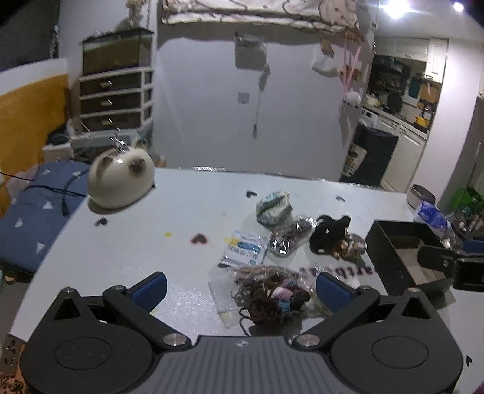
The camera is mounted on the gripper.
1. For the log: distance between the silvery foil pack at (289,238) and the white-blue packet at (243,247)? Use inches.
Approx. 3.4 inches.
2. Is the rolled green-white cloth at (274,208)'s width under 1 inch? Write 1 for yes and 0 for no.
0
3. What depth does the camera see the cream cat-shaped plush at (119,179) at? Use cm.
Approx. 42.2 centimetres.
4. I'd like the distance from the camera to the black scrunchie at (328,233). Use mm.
Approx. 415 millimetres.
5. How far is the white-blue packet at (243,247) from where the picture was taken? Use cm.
Approx. 40.0 centimetres.
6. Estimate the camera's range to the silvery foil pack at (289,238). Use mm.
Approx. 414 millimetres.
